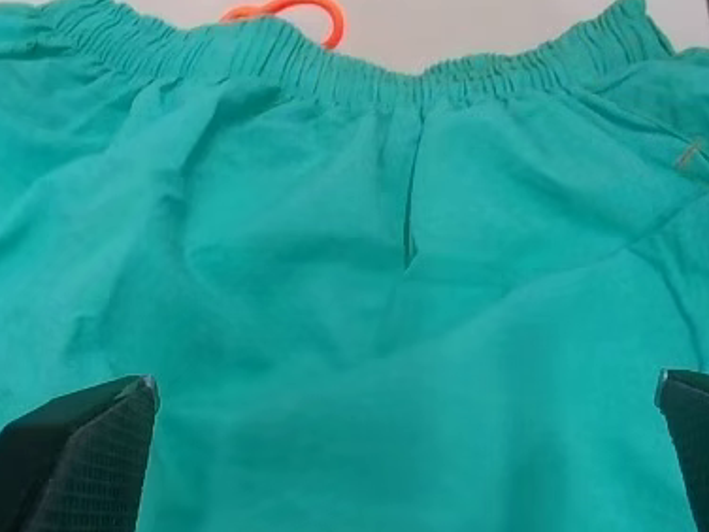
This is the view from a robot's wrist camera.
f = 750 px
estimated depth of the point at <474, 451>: 17.0 centimeters.
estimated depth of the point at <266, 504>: 16.8 centimeters.
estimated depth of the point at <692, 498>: 9.5 centimeters.
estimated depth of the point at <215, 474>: 17.4 centimeters.
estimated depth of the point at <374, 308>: 20.0 centimeters.
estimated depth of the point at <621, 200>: 20.9 centimeters.
